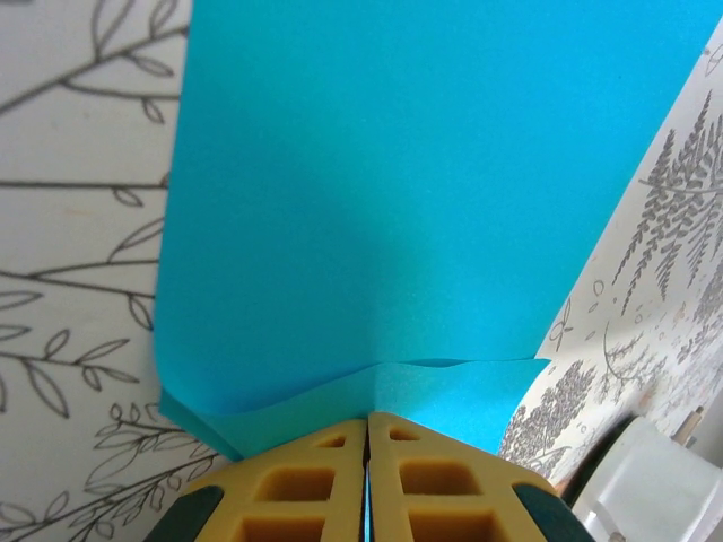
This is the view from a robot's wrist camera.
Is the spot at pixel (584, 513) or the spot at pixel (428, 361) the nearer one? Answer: The spot at pixel (428, 361)
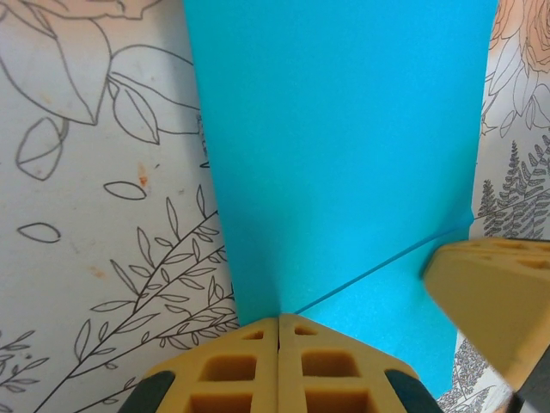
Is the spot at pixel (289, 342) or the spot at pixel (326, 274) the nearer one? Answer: The spot at pixel (289, 342)
